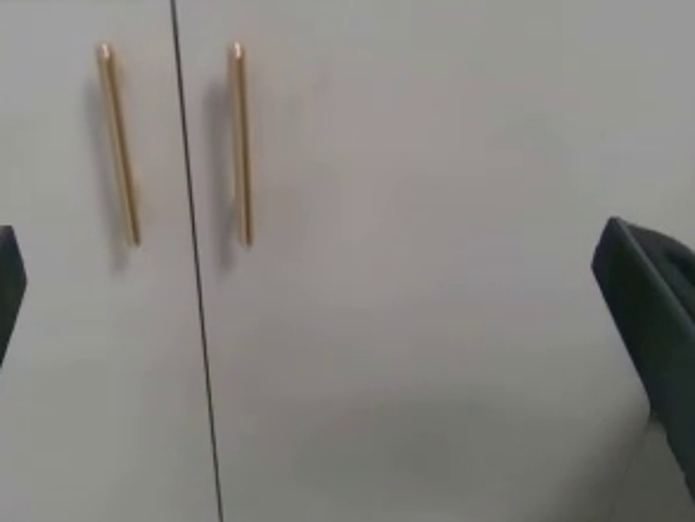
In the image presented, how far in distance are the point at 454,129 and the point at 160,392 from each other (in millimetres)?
341

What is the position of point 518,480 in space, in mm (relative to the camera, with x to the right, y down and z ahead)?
(171, 224, 802)

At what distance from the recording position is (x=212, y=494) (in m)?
0.77

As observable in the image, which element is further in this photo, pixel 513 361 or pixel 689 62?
pixel 513 361

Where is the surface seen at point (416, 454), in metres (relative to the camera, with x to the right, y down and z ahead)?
(0.065, 0.189, 0.760)

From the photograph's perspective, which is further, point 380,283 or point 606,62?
point 380,283

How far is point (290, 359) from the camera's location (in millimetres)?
663

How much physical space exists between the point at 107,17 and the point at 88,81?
4.6 cm

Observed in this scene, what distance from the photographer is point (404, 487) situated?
791mm

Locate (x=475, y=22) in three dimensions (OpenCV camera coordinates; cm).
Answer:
(7.8, -14.9, 49.9)

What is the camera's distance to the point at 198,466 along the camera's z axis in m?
0.74

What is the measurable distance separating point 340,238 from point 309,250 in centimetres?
2.5

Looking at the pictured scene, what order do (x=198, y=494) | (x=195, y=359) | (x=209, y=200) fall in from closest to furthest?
1. (x=209, y=200)
2. (x=195, y=359)
3. (x=198, y=494)

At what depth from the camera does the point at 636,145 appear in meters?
0.57

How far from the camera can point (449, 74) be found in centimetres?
51.9

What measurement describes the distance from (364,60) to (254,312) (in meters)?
0.23

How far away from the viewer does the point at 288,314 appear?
633 millimetres

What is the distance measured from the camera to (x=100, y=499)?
2.494ft

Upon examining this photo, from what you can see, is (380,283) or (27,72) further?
(380,283)

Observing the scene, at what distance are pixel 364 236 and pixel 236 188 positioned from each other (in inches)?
4.58

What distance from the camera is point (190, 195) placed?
55.4 cm

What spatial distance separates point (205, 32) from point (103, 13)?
0.06 m

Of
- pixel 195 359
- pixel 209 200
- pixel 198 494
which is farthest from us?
pixel 198 494
